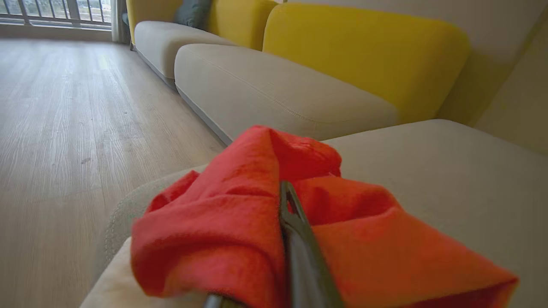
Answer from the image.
Depth estimate for point [272, 98], please. I need it in centimetres. Format: JSON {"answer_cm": 61.0}
Is the separation between point [85, 85] and the camera under 80 cm? Format: JSON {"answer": false}
how far away is point [125, 105] from point [140, 49]
I need it in centimetres. Format: JSON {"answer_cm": 99.7}
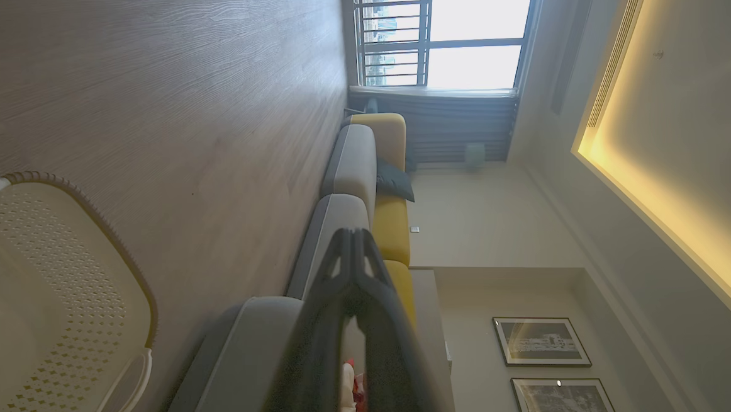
Depth estimate for point [696, 193], please. I need it in centimetres. Format: JSON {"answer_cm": 215.7}
Is the separation between point [405, 68] and the camera under 200 cm? Format: JSON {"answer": false}
how far away is point [696, 193] from the basket seen at [55, 283]
I need it in centimetres. Format: JSON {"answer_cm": 333.6}
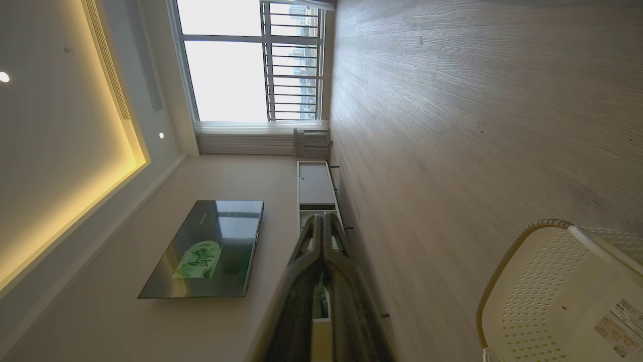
Depth estimate for the television seen at [206, 249], please. I need it in centimetres. Format: JSON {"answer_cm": 209.5}
Is the separation between point [175, 254] and the camera under 400 cm? Format: JSON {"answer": true}
how far away is the television seen at [206, 249] from point [463, 120]
I need it in centimetres. Format: JSON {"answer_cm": 209.7}
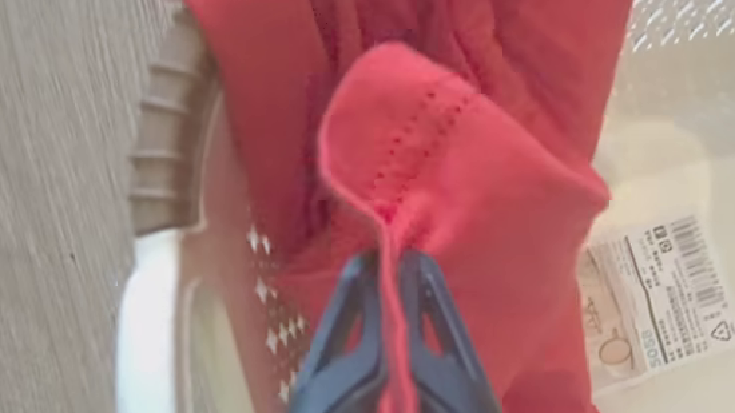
Depth estimate for point [103, 10], please. I need it in centimetres. Format: JSON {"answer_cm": 27.8}
Is the separation between point [214, 167] and the camera under 7.7 cm? Format: JSON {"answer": false}
how far away is point [79, 42] from point [103, 10]
I need it in centimetres. Format: JSON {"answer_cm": 1.7}
